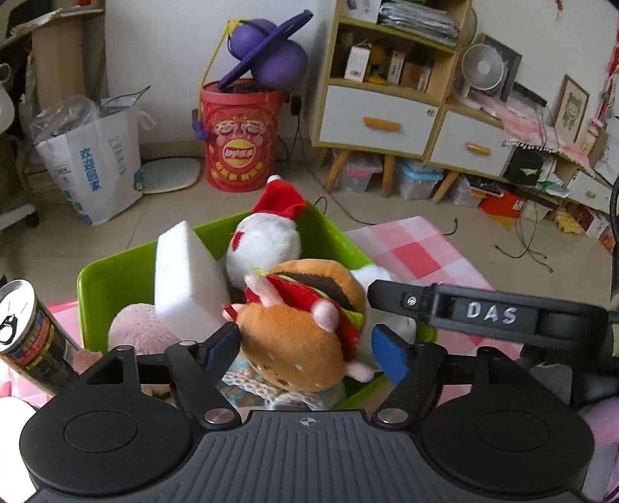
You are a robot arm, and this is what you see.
Query: Quick one: depth of the paper bag located at (93, 162)? In centimeters, please.
Result: approx. 65.7 cm
Query: The burger plush located at (301, 334) — depth? In centimeters, please.
Result: approx. 13.3 cm
Query: In this picture, how far from the camera is the white foam block located at (183, 279)? In centimeters, please.
Result: approx. 17.5 cm
Query: Which of pixel (441, 159) and the pink plush located at (140, 330) is at the greater distance from the camera?
Result: pixel (441, 159)
Query: Is the red Santa hat located at (281, 201) nearer to the point the photo was taken from than the green bin located at (112, 272)? Reply YES or NO.
Result: NO
